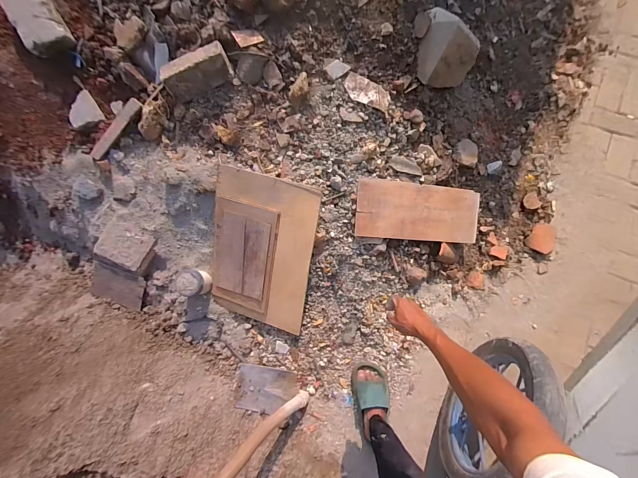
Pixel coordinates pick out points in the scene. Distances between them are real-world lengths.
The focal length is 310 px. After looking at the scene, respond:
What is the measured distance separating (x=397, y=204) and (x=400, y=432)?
832mm

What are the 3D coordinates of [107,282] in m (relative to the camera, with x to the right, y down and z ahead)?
(-0.797, 0.162, 1.150)

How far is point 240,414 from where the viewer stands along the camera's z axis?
1.109 m

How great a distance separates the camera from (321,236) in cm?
104.5

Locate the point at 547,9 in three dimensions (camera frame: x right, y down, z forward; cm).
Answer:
(104.5, -105.3, 139.4)

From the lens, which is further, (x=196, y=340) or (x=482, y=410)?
(x=196, y=340)

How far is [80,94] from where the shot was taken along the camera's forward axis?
1027 millimetres

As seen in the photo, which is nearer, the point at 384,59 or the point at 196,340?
the point at 384,59

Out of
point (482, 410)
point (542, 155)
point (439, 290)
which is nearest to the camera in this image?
point (482, 410)

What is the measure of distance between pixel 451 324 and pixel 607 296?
2.155 ft

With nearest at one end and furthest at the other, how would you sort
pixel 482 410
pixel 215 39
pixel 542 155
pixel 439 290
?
pixel 482 410, pixel 215 39, pixel 439 290, pixel 542 155

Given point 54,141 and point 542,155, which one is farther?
point 542,155

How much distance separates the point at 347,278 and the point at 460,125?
29.67 inches

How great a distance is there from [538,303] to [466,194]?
0.545m

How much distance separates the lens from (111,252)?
1.094m

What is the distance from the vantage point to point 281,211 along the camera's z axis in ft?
3.149

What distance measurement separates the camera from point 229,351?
1185 millimetres

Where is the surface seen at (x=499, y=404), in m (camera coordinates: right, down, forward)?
(0.235, 0.214, 0.396)

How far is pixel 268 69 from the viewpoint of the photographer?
996mm

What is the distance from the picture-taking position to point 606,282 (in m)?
1.237

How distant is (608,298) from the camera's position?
1221 millimetres

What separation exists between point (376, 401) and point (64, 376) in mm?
1030

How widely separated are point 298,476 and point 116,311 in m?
0.884
